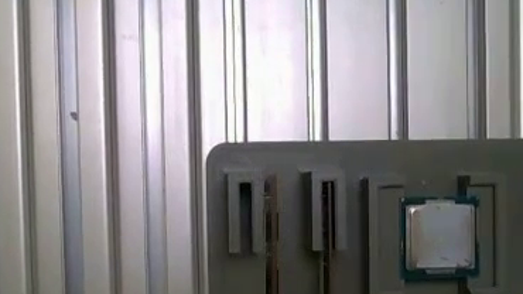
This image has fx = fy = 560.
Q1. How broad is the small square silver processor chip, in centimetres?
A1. Somewhere near 3.3 centimeters.

